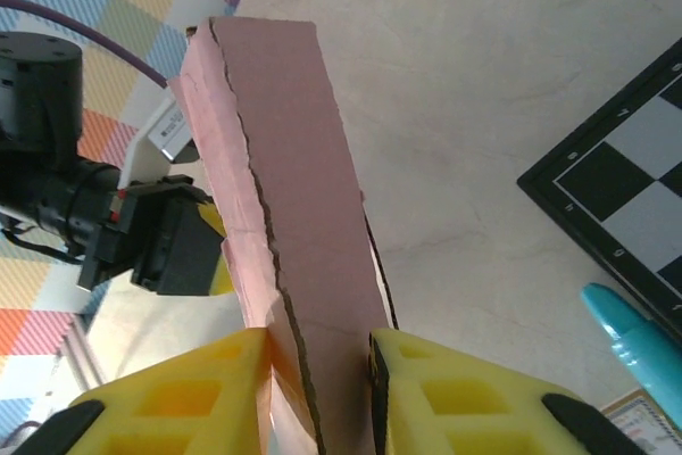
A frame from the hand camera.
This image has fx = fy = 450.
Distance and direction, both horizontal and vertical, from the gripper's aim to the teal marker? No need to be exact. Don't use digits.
Right: nineteen centimetres / down: thirteen centimetres.
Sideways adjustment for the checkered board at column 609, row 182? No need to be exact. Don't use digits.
Right: nineteen centimetres.
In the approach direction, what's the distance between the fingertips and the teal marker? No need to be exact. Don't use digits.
Twelve centimetres.
